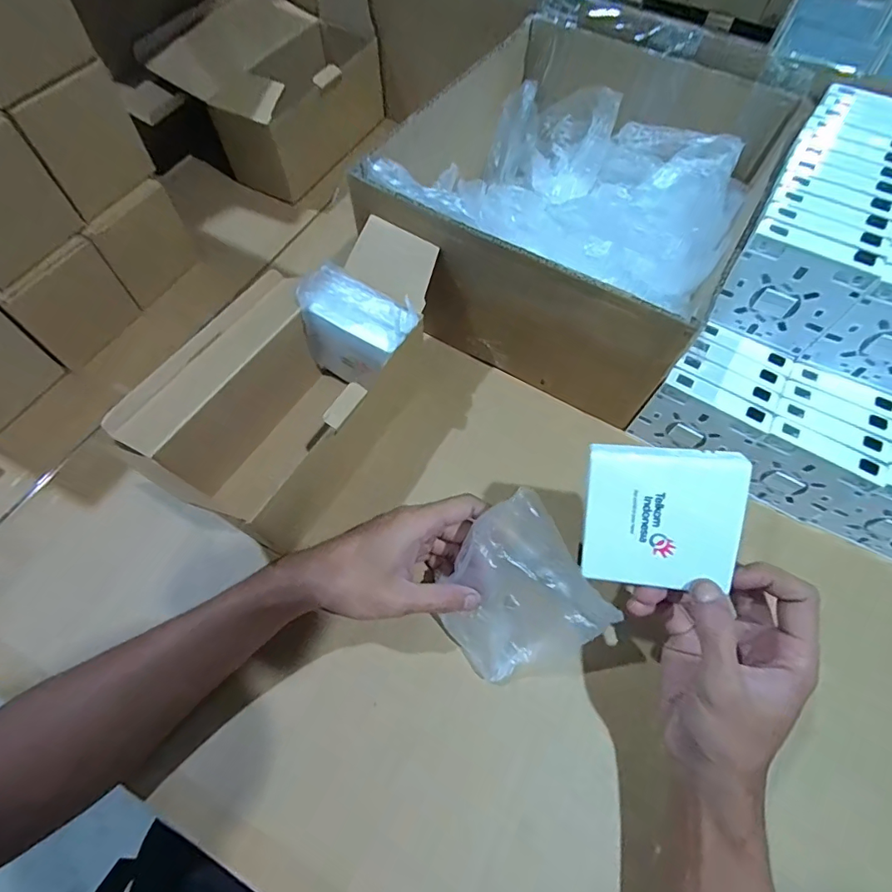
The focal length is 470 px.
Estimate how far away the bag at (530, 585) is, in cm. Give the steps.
Endpoints: (479, 517), (576, 651)
Actual size ≈ 11.7 cm
Size in the image = √((576 − 479)² + (651 − 517)²) = 165 px
Distance from the camera = focal length × actual size / size in the image = 470 × 11.7 / 165 = 33.3 cm
